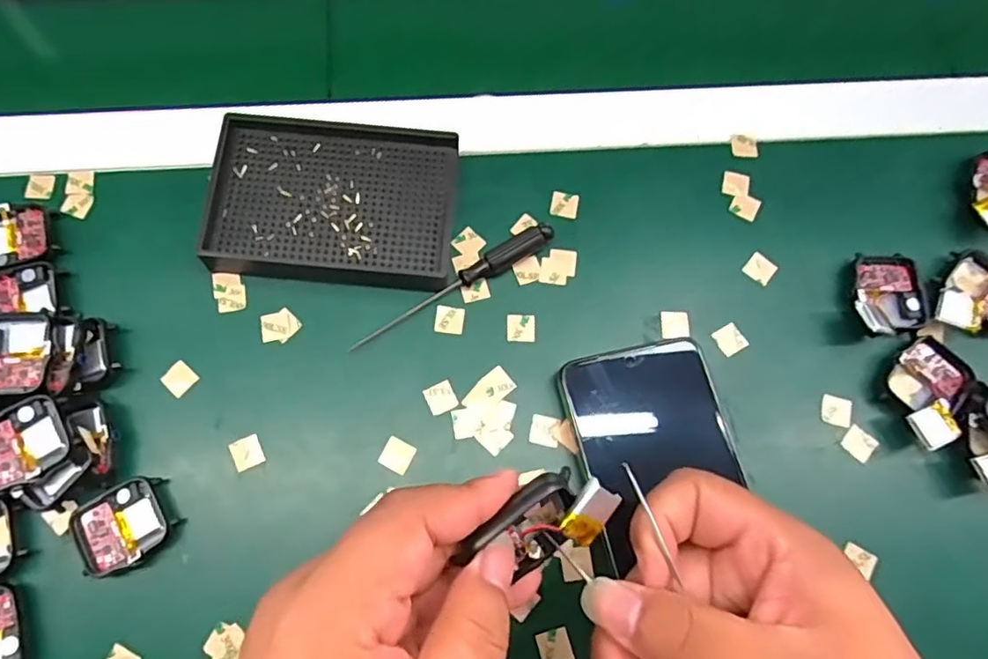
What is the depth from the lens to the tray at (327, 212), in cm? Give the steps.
Edges: (207, 195), (454, 216)
Physical size parallel to the image plane ~ 14.3 cm
Size in the image = sqrt((454 - 207)**2 + (216 - 195)**2) = 248 px
Focal length ~ 600 px
Distance = focal length * physical size / size in the image = 600 * 14.3 / 248 = 34.6 cm
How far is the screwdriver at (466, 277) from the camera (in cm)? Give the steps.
Edges: (350, 347), (553, 229)
Physical size parallel to the image plane ~ 13.1 cm
Size in the image = sqrt((553 - 350)**2 + (347 - 229)**2) = 235 px
Distance = focal length * physical size / size in the image = 600 * 13.1 / 235 = 33.4 cm
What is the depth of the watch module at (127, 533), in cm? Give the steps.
Edges: (83, 562), (182, 520)
Physical size parallel to the image plane ~ 5.4 cm
Size in the image = sqrt((182 - 83)**2 + (562 - 520)**2) = 108 px
Distance = focal length * physical size / size in the image = 600 * 5.4 / 108 = 30.0 cm
